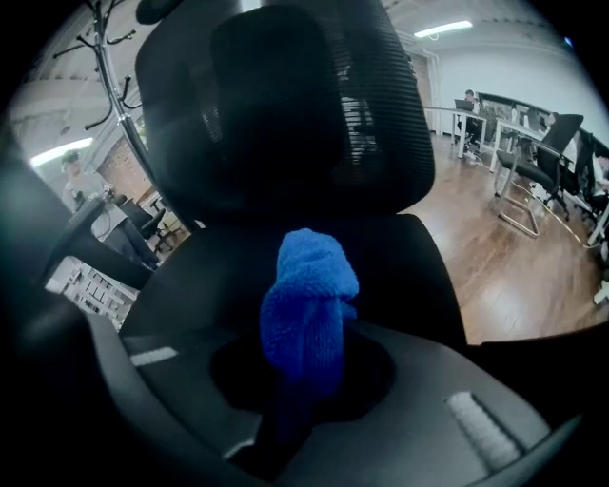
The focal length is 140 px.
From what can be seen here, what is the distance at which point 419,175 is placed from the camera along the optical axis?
140 millimetres

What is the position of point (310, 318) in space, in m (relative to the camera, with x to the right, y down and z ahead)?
(0.002, 0.039, 0.067)

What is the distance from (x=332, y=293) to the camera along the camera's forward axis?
0.233ft

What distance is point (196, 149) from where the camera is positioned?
0.155m

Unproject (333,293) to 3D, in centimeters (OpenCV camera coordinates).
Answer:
(1.4, 2.7, 7.1)

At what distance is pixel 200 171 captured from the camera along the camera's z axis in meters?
0.184

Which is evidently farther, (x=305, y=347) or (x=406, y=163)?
(x=406, y=163)

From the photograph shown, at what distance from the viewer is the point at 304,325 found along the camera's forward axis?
66mm

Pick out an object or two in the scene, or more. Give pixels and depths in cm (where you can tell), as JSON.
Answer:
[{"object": "seat", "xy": [405, 276]}, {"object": "cloth", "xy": [310, 315], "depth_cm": 6.8}]

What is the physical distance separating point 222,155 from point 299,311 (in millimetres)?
210

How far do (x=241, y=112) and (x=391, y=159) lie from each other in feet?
0.578

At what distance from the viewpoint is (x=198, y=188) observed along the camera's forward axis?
8.33 inches

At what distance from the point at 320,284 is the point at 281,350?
4.0 centimetres

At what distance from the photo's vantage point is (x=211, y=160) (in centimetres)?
16.8

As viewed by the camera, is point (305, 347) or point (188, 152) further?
point (188, 152)

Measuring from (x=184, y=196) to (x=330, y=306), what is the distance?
0.326 meters

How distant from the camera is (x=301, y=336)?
0.065 m

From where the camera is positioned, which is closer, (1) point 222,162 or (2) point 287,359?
(2) point 287,359
